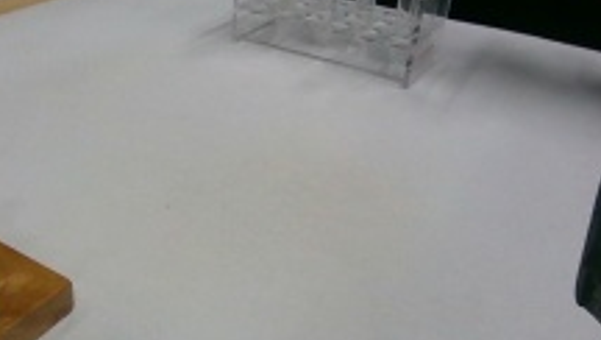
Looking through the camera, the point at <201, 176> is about 32.5 cm away.
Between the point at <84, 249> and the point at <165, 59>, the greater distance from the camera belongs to the point at <165, 59>.
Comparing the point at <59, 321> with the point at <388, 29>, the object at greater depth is the point at <388, 29>.
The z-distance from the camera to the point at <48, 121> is 35.8 cm.
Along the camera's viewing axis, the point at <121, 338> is 22.3 cm out.
